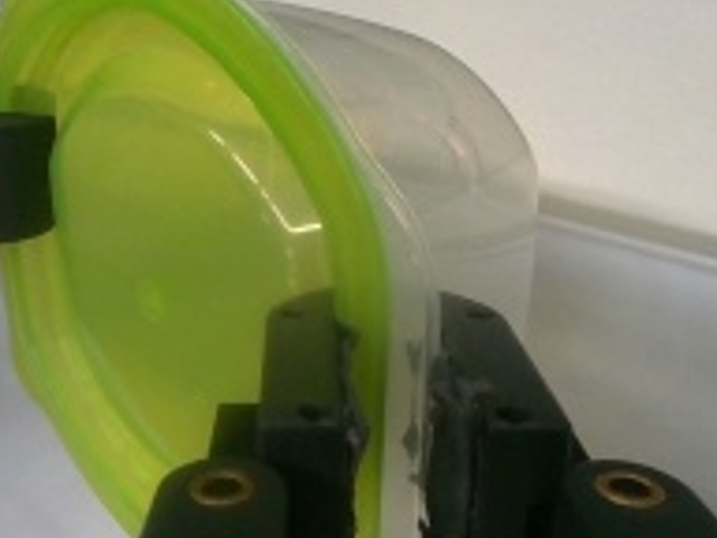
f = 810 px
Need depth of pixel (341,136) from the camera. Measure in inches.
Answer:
3.9
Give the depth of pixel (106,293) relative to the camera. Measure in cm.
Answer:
15.2
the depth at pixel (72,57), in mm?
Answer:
135
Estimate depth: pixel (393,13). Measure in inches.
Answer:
10.7
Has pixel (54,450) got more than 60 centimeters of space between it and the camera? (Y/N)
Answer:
N
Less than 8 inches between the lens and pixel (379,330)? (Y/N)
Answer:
Y
